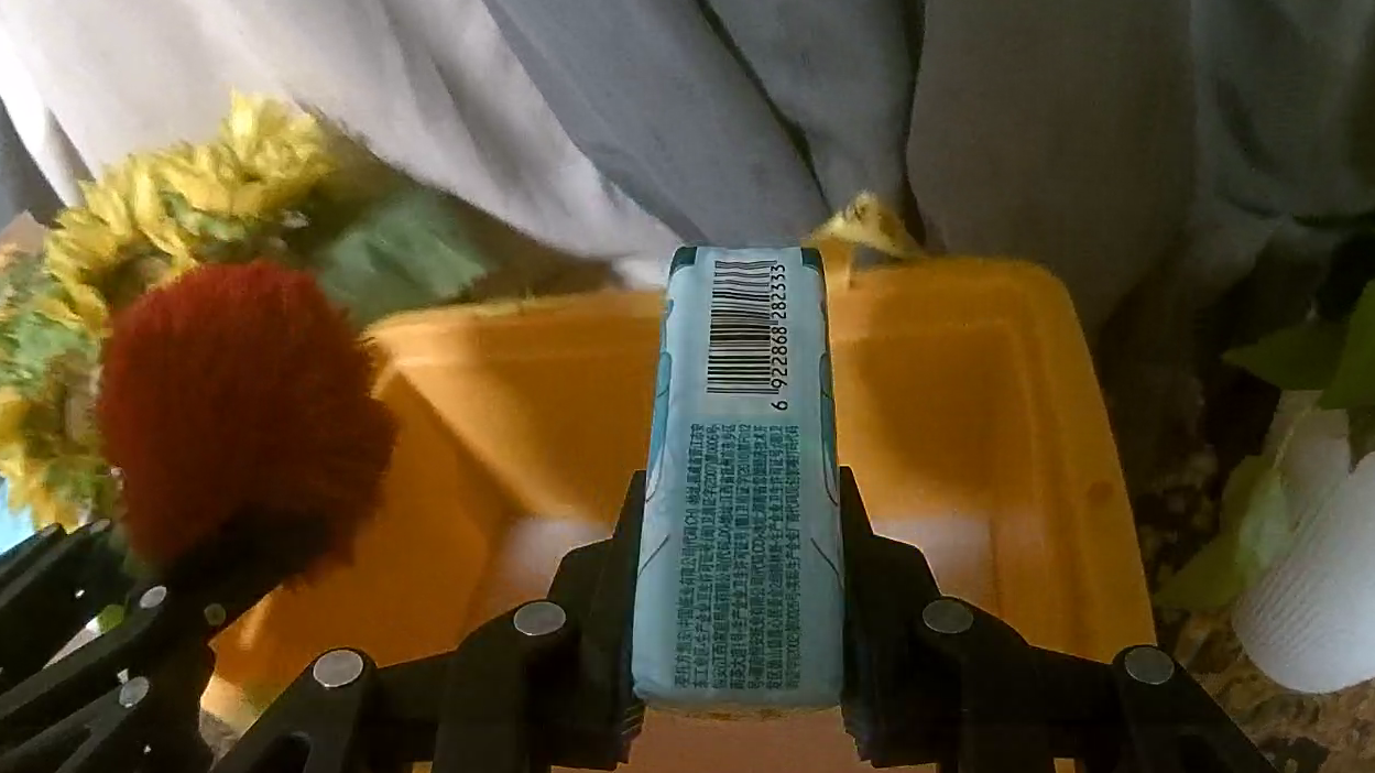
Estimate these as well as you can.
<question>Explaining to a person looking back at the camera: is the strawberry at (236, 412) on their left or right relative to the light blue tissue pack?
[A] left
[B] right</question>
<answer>[B]</answer>
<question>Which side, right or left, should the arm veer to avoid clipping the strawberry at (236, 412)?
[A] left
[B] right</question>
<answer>[B]</answer>
